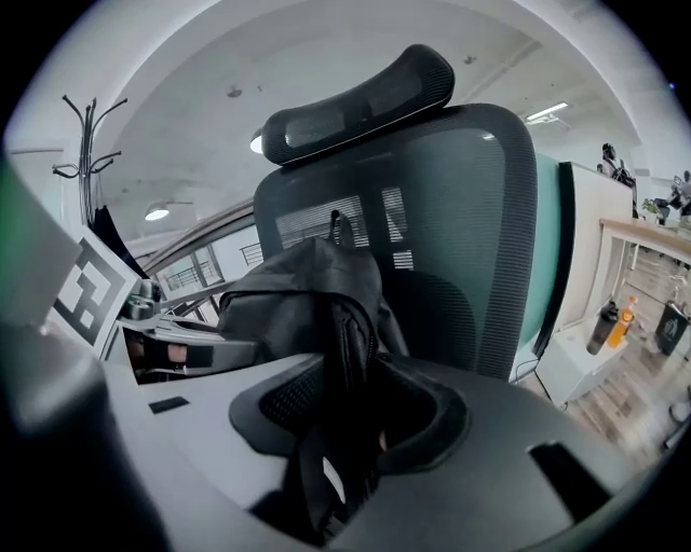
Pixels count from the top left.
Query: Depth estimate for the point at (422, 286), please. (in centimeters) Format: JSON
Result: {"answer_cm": 24}
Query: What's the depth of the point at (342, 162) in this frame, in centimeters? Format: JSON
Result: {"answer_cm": 26}
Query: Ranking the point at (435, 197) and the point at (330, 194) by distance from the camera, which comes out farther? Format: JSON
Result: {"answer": "point at (330, 194)"}
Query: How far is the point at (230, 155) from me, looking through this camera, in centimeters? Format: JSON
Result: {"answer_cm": 268}
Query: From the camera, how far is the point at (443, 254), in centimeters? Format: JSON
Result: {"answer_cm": 22}
